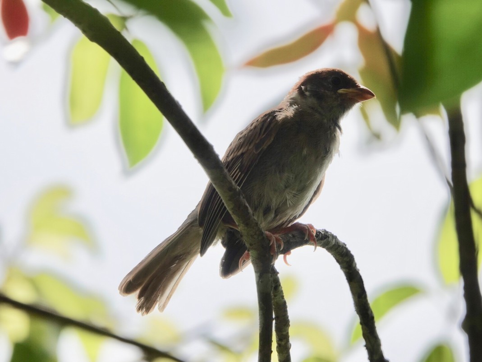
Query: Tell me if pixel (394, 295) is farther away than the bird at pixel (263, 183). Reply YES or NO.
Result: NO.
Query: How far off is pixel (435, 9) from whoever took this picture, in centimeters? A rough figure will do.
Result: About 14 centimeters.
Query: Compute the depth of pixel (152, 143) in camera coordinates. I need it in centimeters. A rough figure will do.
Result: About 18 centimeters.
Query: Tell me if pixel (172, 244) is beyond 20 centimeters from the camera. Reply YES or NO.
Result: YES.
